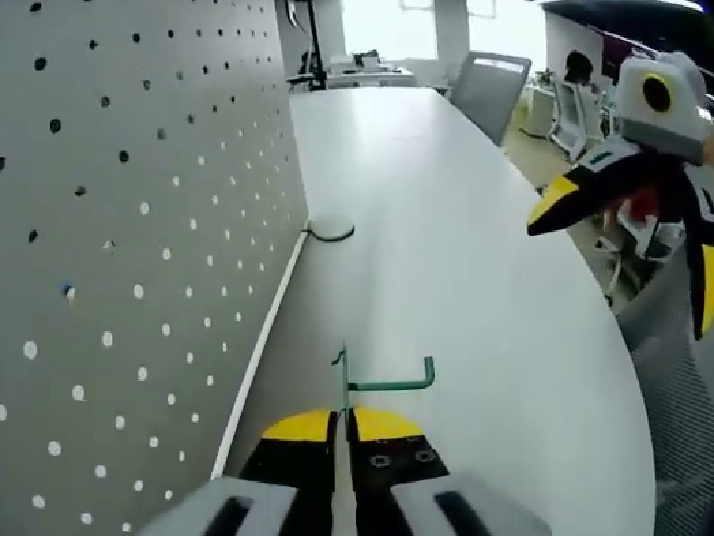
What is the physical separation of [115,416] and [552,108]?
4.41 metres

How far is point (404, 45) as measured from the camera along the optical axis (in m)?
3.78

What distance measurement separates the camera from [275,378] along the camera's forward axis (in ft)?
0.67

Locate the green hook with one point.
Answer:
[397,385]

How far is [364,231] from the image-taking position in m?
0.34

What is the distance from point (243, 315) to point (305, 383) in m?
0.07

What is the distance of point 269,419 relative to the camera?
17.9 cm

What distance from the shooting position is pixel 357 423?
8.6 centimetres

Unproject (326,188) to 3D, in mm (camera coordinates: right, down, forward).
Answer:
(-47, -123, 436)

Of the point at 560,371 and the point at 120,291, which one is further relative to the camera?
the point at 560,371

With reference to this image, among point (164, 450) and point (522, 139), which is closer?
point (164, 450)

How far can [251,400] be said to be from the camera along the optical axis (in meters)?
0.19

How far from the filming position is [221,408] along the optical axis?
6.29 inches

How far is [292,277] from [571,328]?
0.29 m

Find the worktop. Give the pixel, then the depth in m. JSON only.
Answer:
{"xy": [470, 255], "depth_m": 0.299}

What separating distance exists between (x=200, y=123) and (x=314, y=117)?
855mm

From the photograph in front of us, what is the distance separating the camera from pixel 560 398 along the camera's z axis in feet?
0.55

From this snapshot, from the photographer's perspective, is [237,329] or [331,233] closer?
[237,329]

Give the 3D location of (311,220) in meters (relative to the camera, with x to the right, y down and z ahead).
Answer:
(-0.059, -0.062, 0.367)

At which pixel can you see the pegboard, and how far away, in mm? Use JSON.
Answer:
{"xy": [102, 214], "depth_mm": 75}
